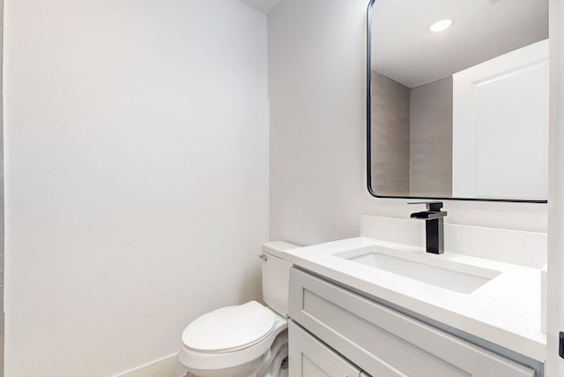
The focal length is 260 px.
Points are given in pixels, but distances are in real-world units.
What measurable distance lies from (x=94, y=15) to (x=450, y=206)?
1.77 m

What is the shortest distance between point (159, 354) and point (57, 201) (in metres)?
0.94

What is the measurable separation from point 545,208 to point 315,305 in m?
0.71

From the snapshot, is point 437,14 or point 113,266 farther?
point 113,266

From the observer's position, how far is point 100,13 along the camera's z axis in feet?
4.17

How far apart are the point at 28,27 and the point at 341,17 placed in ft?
4.60

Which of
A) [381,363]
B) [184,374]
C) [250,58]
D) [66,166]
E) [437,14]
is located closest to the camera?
[381,363]

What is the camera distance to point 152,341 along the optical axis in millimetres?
1420

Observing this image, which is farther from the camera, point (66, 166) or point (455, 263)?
point (66, 166)

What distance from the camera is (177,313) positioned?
1501 mm

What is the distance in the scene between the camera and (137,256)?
1.38 metres

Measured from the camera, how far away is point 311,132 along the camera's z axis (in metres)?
1.49

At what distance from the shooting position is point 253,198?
5.88 feet

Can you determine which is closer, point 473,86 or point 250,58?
point 473,86

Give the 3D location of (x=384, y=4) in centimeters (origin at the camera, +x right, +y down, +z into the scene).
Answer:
(43, -77, 111)

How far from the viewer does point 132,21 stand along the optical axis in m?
1.35

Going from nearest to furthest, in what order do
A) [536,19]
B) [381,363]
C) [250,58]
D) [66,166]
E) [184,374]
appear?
[381,363], [536,19], [66,166], [184,374], [250,58]

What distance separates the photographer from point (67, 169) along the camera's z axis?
3.95ft

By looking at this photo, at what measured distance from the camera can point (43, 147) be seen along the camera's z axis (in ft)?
3.80

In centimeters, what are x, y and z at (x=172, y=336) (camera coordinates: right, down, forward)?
(-62, 83, 148)

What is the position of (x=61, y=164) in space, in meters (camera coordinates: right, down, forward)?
(-1.00, -0.11, 1.19)

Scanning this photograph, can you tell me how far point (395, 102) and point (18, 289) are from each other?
5.82ft

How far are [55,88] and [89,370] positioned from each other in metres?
1.32
